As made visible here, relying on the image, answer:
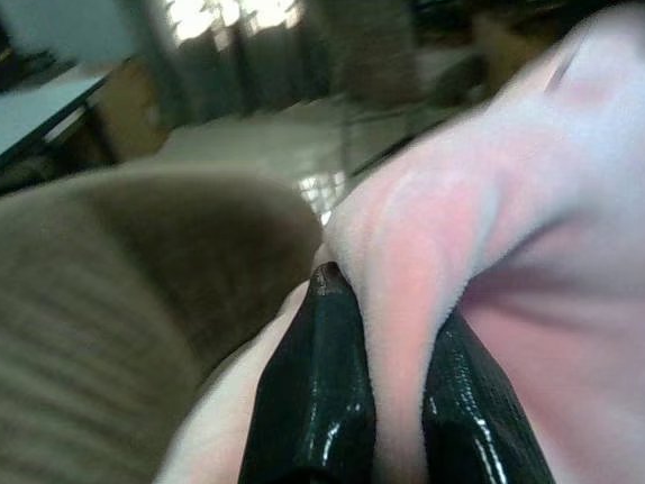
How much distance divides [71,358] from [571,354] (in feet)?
1.737

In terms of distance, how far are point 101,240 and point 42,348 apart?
0.488 ft

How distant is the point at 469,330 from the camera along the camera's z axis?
67 millimetres

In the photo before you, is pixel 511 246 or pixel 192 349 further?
pixel 192 349

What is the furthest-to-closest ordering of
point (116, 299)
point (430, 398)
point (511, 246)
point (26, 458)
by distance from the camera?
point (116, 299) > point (26, 458) > point (511, 246) > point (430, 398)

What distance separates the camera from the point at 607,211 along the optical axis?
101 millimetres

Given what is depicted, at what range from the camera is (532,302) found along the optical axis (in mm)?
100

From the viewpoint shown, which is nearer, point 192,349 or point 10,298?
point 10,298

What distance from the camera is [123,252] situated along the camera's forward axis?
589 millimetres

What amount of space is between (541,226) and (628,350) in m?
0.042

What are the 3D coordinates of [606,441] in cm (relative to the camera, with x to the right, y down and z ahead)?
(6.4, 4.5, 10.2)

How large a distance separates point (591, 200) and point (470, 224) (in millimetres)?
44

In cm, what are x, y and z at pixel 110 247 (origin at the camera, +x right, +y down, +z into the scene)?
(-26.8, 0.7, 58.3)

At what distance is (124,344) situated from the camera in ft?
1.851

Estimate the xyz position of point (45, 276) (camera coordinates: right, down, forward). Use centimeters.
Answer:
(-31.5, 4.0, 52.6)

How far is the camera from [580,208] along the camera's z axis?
0.319 ft

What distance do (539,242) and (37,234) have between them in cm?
59.6

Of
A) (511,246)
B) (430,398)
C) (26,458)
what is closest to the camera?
(430,398)

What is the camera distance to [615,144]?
11.0cm

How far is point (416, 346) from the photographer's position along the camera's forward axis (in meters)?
0.062

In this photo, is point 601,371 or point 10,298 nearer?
point 601,371

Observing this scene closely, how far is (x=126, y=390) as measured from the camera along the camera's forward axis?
0.546 meters
